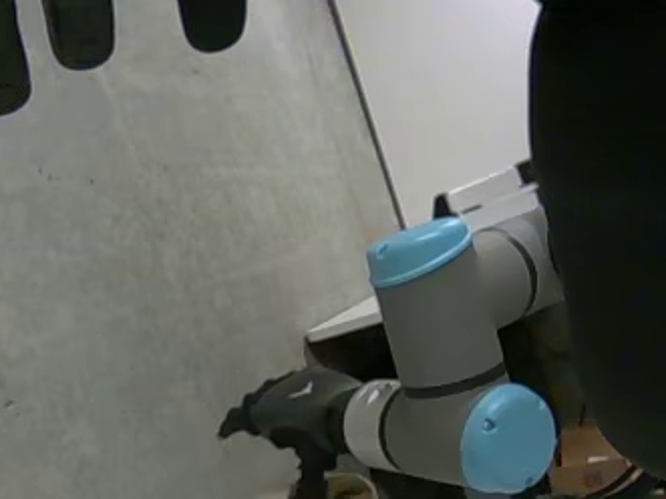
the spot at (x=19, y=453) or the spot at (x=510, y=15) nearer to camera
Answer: the spot at (x=19, y=453)
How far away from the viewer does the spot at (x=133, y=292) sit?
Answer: approx. 4.0 feet
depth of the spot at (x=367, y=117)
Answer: approx. 9.1 feet
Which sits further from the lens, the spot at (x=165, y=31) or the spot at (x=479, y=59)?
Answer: the spot at (x=479, y=59)
